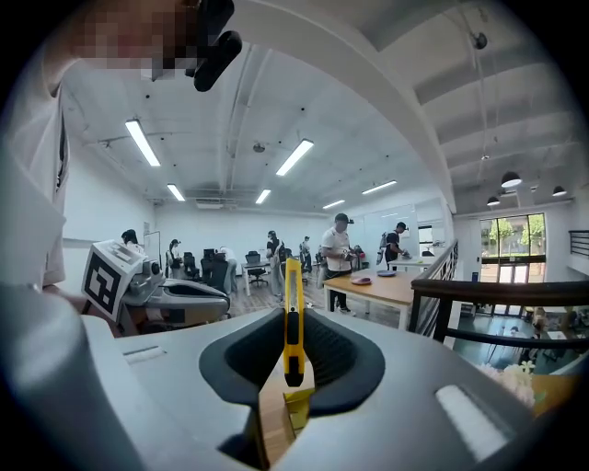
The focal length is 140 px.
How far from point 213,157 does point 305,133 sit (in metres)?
2.33

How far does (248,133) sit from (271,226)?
3.81 meters

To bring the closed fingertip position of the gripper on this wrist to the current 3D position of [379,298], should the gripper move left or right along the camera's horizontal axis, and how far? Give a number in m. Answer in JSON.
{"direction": "right", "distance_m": 0.734}

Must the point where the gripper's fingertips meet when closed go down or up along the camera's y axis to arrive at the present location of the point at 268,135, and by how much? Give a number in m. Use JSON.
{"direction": "up", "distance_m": 2.341}

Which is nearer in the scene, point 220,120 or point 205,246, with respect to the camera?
point 220,120

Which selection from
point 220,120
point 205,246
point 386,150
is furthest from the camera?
point 205,246

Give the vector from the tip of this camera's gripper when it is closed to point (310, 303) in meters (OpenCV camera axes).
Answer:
(0.374, 1.323, 2.710)

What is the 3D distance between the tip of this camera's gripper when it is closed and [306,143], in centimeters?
244.6

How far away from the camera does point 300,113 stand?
2.13m

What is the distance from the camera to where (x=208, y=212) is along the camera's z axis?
4932 mm

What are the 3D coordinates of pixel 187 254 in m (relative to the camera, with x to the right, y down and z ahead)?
(-3.645, 0.530, 4.100)

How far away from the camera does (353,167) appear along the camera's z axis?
421.4cm

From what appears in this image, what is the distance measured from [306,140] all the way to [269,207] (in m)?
3.99

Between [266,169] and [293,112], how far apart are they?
2160mm

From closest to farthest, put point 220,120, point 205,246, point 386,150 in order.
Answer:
1. point 220,120
2. point 386,150
3. point 205,246

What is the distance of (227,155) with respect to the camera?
2.87 m

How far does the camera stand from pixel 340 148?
3.25m

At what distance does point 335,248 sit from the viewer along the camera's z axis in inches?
76.71

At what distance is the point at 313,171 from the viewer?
4.42 metres

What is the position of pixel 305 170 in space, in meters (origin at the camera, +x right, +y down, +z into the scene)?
(0.386, -2.270, 4.340)

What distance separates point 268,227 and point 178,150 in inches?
163.28

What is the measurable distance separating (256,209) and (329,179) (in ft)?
10.34

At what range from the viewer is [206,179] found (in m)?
3.88

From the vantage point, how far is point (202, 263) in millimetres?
3085

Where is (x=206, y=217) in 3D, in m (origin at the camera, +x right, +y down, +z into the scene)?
(-3.382, -0.834, 4.889)

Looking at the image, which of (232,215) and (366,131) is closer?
(366,131)
